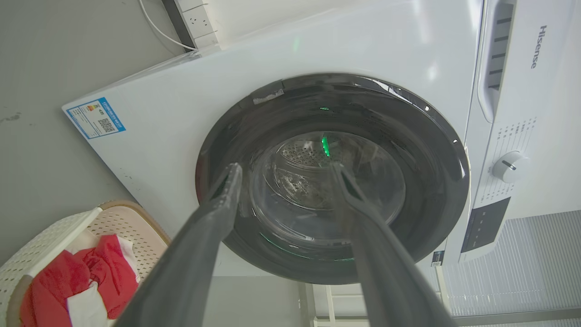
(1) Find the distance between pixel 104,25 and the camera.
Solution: Roughly 58.2 cm.
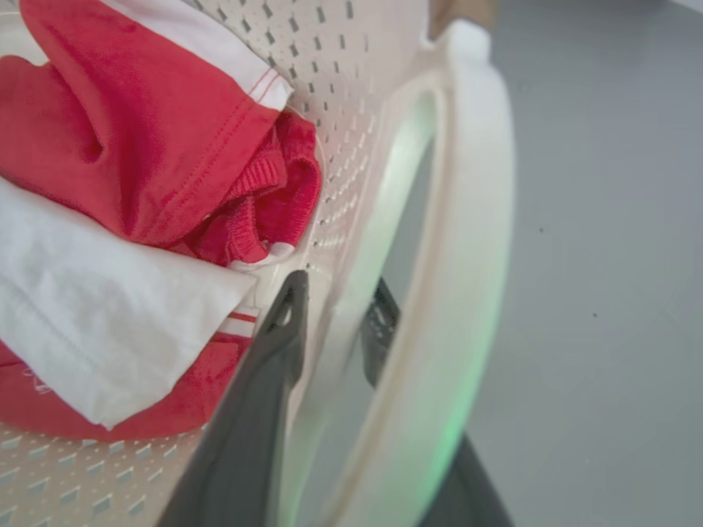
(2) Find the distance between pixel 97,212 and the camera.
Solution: Roughly 15.9 cm.
